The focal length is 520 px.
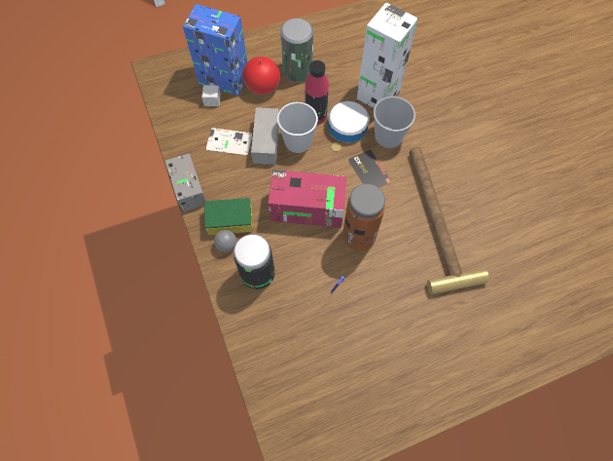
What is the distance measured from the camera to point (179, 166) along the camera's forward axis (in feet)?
3.29

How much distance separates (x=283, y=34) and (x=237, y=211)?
36.8cm

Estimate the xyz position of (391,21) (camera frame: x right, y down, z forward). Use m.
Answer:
(0.155, -0.379, 0.947)

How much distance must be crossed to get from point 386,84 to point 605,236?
52.9cm

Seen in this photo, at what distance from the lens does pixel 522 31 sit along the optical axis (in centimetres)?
121.7

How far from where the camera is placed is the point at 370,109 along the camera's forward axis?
1121mm

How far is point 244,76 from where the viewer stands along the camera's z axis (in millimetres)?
1092

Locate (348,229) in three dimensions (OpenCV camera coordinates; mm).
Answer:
(75, -2, 923)

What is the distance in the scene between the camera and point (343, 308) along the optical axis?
36.95 inches

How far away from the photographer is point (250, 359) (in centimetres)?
90.2

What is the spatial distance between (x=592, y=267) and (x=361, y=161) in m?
0.49

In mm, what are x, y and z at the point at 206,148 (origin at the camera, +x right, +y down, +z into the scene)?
(-202, -166, 1077)

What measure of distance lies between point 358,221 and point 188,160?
1.186 ft

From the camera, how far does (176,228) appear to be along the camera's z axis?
1816mm

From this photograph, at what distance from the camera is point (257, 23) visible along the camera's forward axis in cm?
220.4

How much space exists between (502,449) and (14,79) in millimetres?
2177

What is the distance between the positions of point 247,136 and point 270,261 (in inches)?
12.92

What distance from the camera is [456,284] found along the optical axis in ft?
3.06
